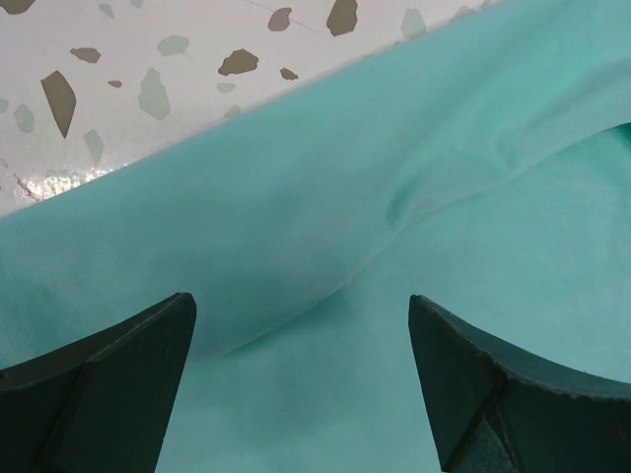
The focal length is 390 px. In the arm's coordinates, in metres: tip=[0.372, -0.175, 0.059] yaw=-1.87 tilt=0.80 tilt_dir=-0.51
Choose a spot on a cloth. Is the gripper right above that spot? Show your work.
Cloth: pixel (452, 169)
Spot straight below the gripper: (284, 282)
Error right in the image ≈ 0.092 m
Error up in the image ≈ 0.060 m
Image right, in the arm's axes = (cos(yaw), sin(yaw)) = (cos(-1.87), sin(-1.87)) = (-0.295, -0.956)
Image up, in the arm's axes = (-sin(yaw), cos(yaw)) = (0.956, -0.295)
Move = error right × image right + error up × image up = 0.092 × (-0.295, -0.956) + 0.060 × (0.956, -0.295) = (0.030, -0.106) m
Goal = tip + move = (0.372, -0.175) + (0.030, -0.106) = (0.402, -0.281) m
Distance to move = √(0.030² + (-0.106)²) = 0.110 m
Lined up (within 0.02 m)? 0.110 ≥ 0.02, so no
